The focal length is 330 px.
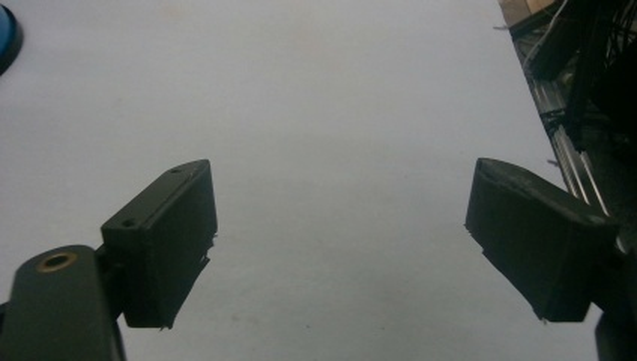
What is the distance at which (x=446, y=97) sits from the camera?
0.645 feet

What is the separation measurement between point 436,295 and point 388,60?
15.1cm

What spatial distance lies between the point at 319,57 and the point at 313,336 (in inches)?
6.63

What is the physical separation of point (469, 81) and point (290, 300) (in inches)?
6.71

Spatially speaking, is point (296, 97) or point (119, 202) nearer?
point (119, 202)

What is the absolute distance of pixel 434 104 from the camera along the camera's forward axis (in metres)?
0.193

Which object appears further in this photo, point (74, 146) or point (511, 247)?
point (74, 146)

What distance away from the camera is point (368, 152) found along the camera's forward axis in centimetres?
17.1

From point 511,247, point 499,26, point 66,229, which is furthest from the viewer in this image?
point 499,26

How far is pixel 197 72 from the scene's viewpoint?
0.207 metres

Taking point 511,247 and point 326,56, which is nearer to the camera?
point 511,247

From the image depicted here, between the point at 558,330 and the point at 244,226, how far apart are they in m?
0.132

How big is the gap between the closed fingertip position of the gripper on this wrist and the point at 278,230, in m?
0.045

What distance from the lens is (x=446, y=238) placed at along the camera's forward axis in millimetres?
144

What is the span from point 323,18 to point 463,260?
0.196 metres

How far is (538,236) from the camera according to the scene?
74 millimetres

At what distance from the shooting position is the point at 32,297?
2.13 inches

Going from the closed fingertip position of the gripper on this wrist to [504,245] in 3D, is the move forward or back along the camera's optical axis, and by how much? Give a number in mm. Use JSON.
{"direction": "back", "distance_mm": 27}

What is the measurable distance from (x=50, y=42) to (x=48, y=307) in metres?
0.250

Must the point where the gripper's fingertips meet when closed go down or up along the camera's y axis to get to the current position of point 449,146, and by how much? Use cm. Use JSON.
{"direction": "up", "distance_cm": 2.4}

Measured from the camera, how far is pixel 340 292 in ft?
0.428

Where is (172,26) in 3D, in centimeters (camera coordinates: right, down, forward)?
(-10.7, -11.2, 23.7)

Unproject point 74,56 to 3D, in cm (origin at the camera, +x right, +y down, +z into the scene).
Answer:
(-16.2, -8.2, 21.6)

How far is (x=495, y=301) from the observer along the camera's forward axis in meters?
0.129

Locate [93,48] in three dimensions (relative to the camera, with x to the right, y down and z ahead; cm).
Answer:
(-15.2, -8.9, 22.0)

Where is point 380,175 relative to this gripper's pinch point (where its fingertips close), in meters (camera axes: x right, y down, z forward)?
(0.023, -0.009, 0.051)

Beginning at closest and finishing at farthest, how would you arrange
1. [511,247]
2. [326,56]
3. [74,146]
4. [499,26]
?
[511,247]
[74,146]
[326,56]
[499,26]
